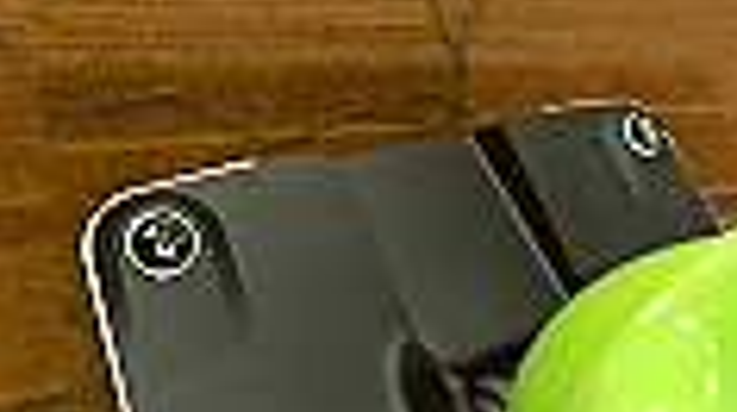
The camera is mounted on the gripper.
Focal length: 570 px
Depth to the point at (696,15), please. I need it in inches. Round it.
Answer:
The distance between the lens and the point at (696,15) is 47 in.
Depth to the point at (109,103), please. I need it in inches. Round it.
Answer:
The distance between the lens and the point at (109,103) is 30 in.
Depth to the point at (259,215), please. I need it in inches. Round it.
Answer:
The distance between the lens and the point at (259,215) is 19 in.
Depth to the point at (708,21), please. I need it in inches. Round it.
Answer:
The distance between the lens and the point at (708,21) is 48 in.
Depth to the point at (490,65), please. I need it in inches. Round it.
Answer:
The distance between the lens and the point at (490,65) is 39 in.
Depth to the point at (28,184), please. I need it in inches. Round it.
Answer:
The distance between the lens and the point at (28,184) is 28 in.
